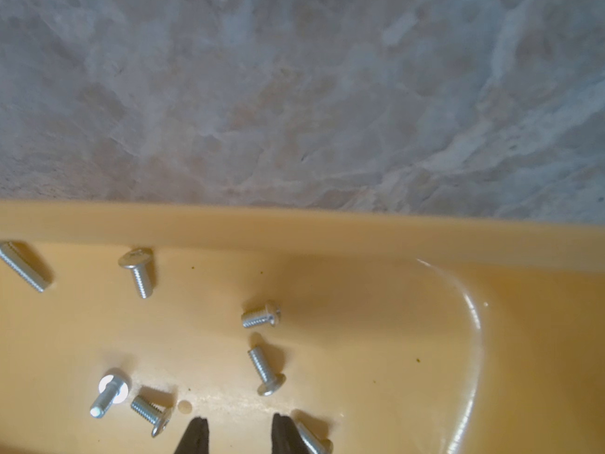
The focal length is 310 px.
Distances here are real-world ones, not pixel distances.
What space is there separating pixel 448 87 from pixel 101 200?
0.401 feet

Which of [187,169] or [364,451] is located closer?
[187,169]

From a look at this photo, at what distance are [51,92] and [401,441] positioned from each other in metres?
0.181

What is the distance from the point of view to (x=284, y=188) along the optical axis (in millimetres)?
111

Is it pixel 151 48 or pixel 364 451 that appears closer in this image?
pixel 151 48

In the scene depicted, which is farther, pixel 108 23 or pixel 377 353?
pixel 377 353

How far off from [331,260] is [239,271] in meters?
0.033

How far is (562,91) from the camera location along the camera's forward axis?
116 millimetres

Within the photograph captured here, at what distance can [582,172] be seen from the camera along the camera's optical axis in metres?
0.122

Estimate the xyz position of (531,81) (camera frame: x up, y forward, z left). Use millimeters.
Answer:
(40, 115, -67)

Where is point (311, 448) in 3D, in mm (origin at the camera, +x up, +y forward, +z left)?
(-84, 125, -3)

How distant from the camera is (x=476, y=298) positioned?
0.400ft

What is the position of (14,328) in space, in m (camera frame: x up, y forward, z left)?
(-0.038, 0.105, 0.117)

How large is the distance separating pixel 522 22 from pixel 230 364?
0.140m

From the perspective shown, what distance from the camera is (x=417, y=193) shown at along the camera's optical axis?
117 millimetres

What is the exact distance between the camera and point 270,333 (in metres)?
0.116

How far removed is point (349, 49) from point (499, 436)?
0.131 metres

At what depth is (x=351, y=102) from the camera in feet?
0.358

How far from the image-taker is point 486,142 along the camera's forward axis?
11.6 cm

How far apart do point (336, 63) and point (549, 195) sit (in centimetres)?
8.0

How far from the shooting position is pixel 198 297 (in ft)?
0.363
